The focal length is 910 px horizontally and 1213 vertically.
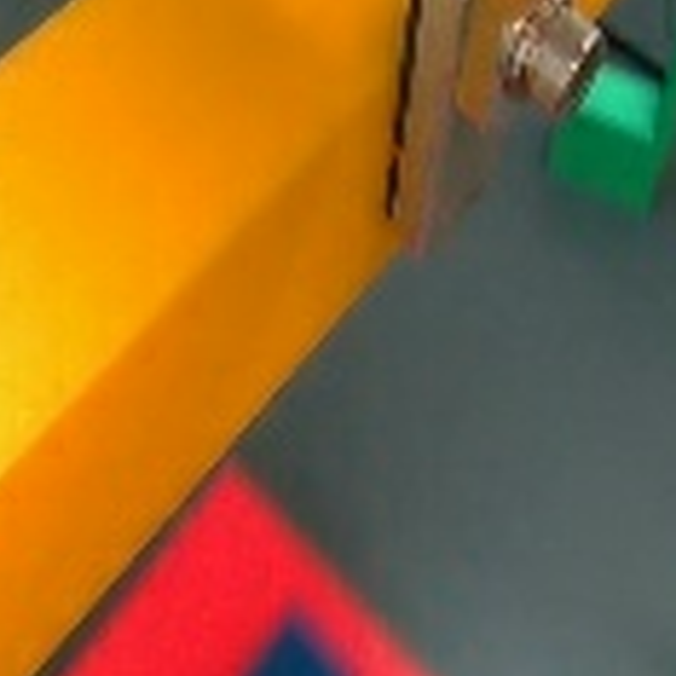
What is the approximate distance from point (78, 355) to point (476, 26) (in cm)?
5.3

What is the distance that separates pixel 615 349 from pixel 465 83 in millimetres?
405

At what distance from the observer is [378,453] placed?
45.8 centimetres

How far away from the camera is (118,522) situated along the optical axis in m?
0.11

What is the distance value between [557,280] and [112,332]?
1.442 ft

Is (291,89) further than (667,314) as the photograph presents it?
No

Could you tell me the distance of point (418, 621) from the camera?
42.2 cm

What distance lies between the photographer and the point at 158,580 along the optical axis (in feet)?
1.20

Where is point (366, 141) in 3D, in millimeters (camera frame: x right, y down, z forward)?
(4, -20, 121)

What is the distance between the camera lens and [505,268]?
1.681 feet

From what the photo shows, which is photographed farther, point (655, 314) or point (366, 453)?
point (655, 314)

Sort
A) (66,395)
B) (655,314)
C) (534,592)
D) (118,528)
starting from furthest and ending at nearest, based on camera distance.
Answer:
(655,314) → (534,592) → (118,528) → (66,395)

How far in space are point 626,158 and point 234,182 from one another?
44.9 cm

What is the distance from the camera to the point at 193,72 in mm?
115

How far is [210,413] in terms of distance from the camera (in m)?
0.12

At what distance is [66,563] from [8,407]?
0.069 feet

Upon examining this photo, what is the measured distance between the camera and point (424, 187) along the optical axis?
124mm

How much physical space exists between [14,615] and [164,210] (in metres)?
0.04

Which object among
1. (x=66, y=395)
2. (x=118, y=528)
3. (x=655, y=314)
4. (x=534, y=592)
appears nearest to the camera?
(x=66, y=395)

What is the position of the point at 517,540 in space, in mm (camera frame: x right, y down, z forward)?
(85, 72, 442)

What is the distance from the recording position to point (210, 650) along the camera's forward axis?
35.4cm

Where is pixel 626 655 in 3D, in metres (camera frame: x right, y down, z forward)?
(0.129, 0.107, 0.421)
